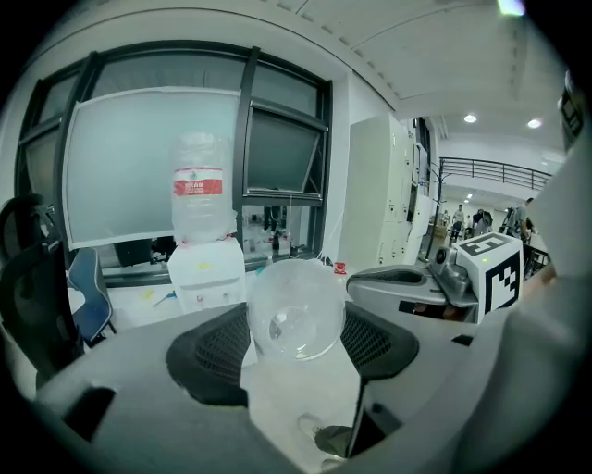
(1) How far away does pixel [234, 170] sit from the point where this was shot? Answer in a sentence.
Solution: Judging by eye, pixel [234, 170] is 95.3 cm from the camera.
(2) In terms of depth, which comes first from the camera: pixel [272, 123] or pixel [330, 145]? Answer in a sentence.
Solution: In the comparison between pixel [272, 123] and pixel [330, 145], the closer to the camera is pixel [272, 123].
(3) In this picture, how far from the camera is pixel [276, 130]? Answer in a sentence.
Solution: Pixel [276, 130] is at a depth of 116.2 cm.
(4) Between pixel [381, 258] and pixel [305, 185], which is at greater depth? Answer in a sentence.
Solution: Between pixel [305, 185] and pixel [381, 258], the one that lies farther from the camera is pixel [305, 185].
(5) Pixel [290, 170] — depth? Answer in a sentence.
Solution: Seen from the camera, pixel [290, 170] lies at a depth of 141.7 cm.
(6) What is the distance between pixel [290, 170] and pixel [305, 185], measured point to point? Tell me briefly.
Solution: Straight-line distance, pixel [290, 170] to pixel [305, 185]: 28.1 cm.
